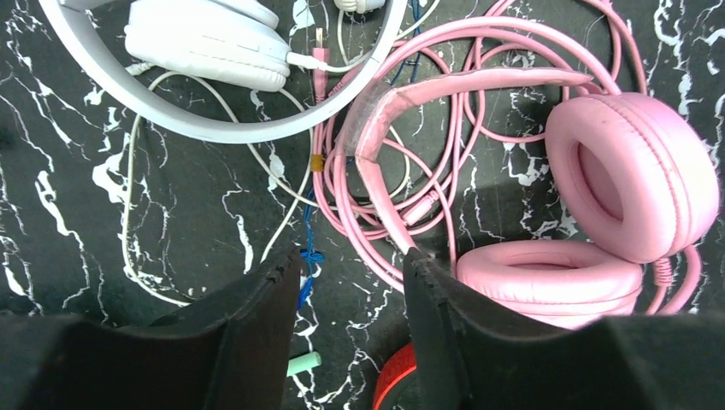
**Question:** After swapping the positions of the pink headphones at (635, 179) and the white headphones at (227, 47) in an editor, which side of the pink headphones at (635, 179) is the white headphones at (227, 47) on, left or right?
a) left
b) right
**Answer:** b

**Question:** In image pixels, stepping by dx = x of the pink headphones at (635, 179) minus x of the white headphones at (227, 47) moves you which way, left or right?
a) right
b) left
**Answer:** a

